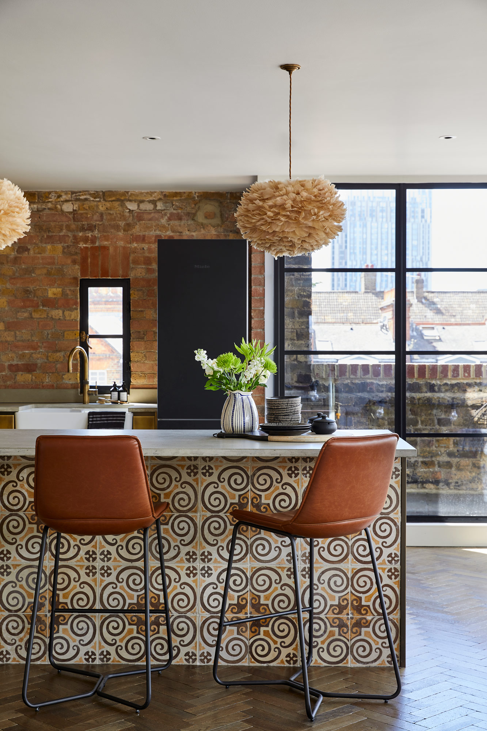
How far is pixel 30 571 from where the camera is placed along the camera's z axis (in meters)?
2.99

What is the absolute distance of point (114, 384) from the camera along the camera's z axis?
5656mm

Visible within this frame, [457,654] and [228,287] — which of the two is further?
[228,287]

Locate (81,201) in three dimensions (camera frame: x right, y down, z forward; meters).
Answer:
(-1.36, -1.38, 5.58)

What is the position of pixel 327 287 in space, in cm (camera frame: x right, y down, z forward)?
(65, -60, 516)

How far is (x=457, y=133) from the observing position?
4.09 m

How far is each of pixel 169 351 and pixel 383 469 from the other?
2685 millimetres

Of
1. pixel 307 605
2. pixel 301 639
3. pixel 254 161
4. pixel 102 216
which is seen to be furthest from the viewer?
pixel 102 216

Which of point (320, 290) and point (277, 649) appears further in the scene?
point (320, 290)

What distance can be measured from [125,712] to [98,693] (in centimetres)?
17

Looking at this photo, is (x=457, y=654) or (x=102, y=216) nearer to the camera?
(x=457, y=654)

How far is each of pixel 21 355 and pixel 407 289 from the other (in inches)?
128

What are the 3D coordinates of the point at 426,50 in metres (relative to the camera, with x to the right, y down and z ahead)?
(0.80, -1.38, 2.91)

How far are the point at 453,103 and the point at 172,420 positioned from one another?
2791mm

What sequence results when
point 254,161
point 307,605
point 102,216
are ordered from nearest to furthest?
point 307,605
point 254,161
point 102,216

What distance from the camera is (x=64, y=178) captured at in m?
5.13

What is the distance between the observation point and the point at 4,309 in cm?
562

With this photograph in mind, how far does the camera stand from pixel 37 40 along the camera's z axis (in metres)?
2.79

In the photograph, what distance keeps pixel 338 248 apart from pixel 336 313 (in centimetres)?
50

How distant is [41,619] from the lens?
2.97 metres

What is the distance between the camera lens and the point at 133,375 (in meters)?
5.64

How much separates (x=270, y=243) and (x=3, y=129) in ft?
6.82

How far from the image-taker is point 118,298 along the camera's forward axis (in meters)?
5.74
